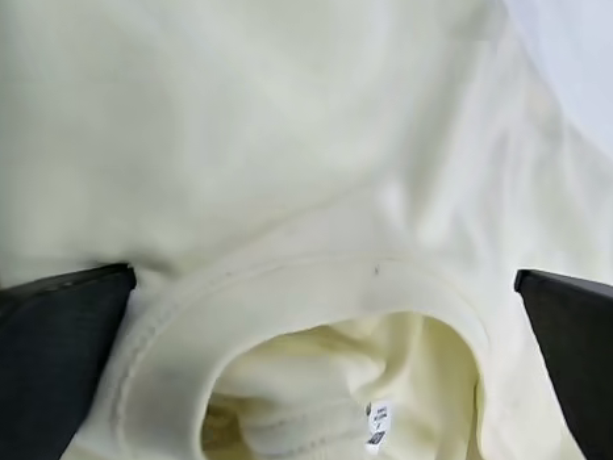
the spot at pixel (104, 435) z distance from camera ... 8.0 centimetres.
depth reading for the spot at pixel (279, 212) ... 10.2 centimetres.
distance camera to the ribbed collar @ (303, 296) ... 9.3 centimetres.
